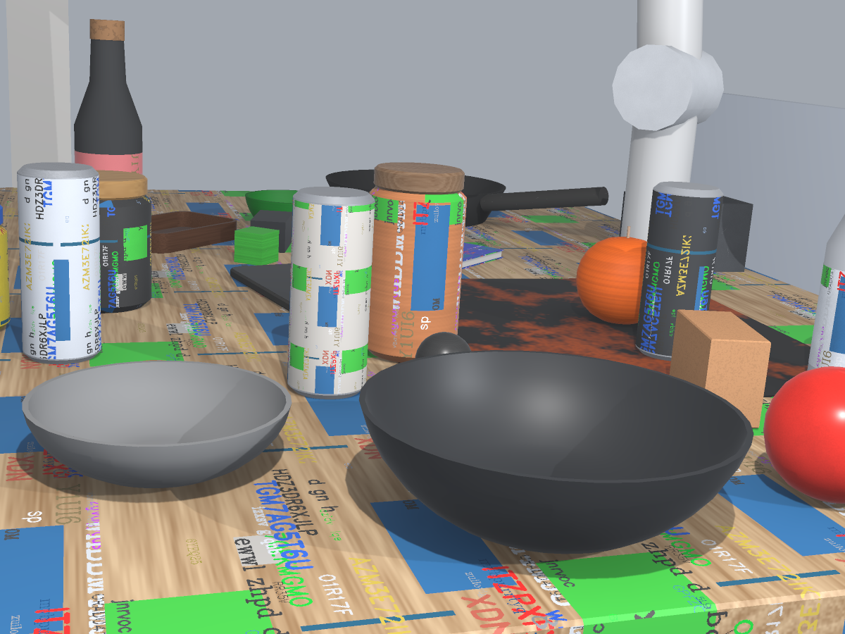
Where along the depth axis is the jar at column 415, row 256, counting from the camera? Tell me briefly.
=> 30.8 in.
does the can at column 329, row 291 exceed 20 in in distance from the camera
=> yes
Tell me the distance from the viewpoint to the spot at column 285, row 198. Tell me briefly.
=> The camera is 52.9 in from the spot at column 285, row 198.
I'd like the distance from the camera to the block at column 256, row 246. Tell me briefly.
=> About 43.5 in from the camera.
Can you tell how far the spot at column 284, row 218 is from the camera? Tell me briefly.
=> Maybe 47.1 in.
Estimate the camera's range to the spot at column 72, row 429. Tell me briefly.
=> I'd estimate 24.0 in.
